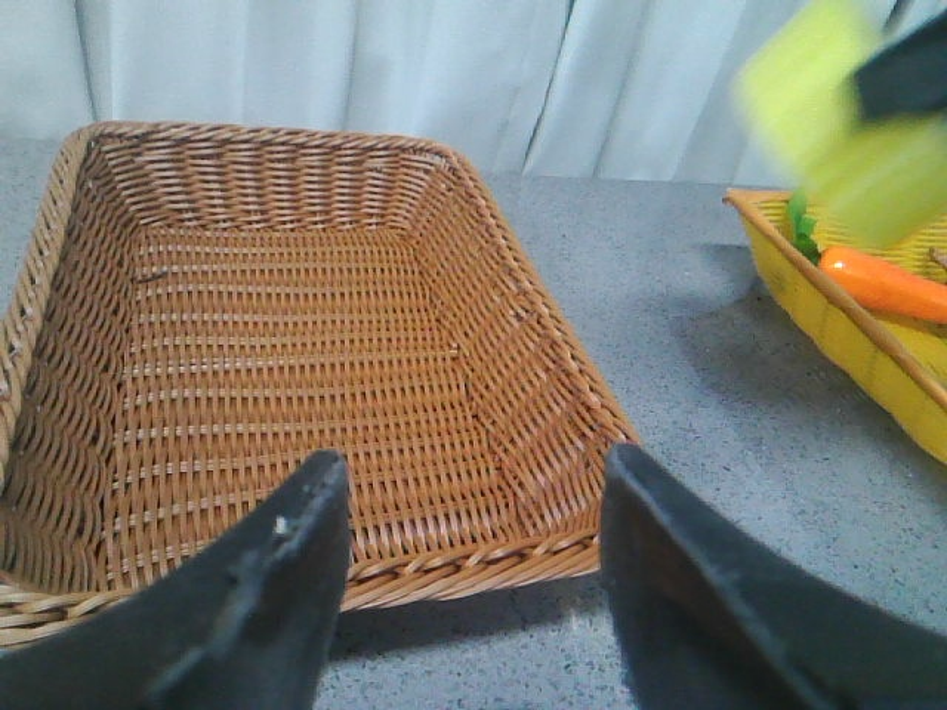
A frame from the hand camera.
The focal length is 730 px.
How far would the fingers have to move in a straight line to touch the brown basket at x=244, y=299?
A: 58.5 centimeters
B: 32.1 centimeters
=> B
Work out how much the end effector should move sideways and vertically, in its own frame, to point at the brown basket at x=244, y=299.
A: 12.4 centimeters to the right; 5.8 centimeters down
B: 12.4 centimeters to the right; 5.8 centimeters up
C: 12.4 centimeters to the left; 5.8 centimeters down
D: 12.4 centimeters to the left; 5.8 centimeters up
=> C
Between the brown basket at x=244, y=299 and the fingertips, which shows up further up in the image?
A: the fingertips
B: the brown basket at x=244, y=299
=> B
